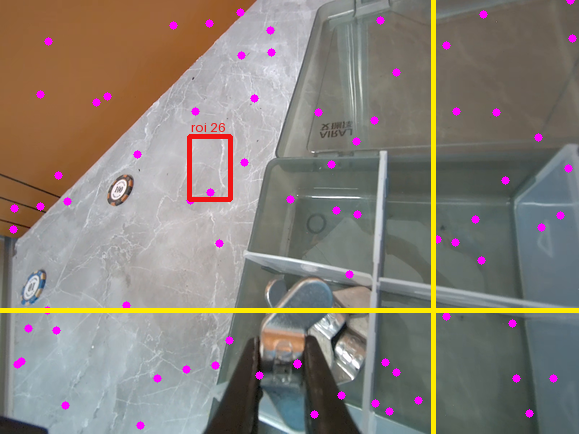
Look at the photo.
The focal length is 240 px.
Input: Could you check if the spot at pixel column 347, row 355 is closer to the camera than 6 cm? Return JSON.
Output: {"answer": false}
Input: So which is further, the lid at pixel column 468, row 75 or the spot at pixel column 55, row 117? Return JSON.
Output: {"answer": "spot at pixel column 55, row 117"}
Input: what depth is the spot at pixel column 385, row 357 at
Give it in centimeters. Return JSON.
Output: {"answer_cm": 14.9}
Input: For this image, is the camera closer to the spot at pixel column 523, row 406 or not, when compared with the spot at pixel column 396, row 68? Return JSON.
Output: {"answer": true}
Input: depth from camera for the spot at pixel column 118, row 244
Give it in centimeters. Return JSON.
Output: {"answer_cm": 26.9}
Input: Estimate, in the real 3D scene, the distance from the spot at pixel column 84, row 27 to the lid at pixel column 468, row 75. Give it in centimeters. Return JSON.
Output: {"answer_cm": 44.3}
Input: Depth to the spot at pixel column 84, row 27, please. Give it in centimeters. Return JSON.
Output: {"answer_cm": 30.4}
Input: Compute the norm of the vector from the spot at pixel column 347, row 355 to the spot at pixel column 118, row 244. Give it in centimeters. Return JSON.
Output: {"answer_cm": 26.4}
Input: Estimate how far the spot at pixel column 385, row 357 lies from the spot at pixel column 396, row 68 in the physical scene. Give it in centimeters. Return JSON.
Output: {"answer_cm": 21.4}
